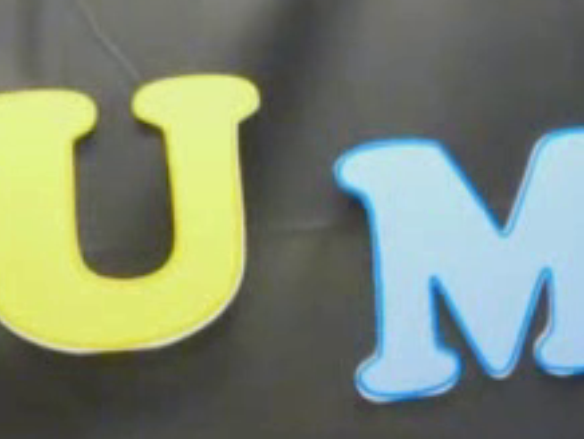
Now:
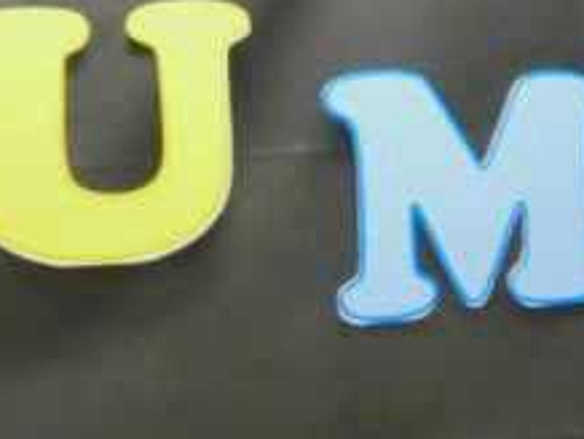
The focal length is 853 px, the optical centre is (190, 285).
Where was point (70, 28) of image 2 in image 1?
[77, 110]
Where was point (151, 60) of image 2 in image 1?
[160, 140]
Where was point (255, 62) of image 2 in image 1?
[267, 136]
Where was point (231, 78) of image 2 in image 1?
[242, 155]
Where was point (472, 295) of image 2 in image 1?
[497, 367]
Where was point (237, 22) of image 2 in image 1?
[245, 97]
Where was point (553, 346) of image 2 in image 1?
out of view
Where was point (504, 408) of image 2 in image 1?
out of view
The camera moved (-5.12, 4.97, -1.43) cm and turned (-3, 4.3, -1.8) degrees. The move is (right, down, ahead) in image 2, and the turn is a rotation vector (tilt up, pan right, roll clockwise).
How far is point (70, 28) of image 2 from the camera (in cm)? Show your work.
In image 1: (77, 110)
Lens distortion: too large to triangulate
Depth by eye: about 91.8 cm
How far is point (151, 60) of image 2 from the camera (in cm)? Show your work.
In image 1: (160, 140)
Lens distortion: too large to triangulate
Depth by eye: about 93.7 cm
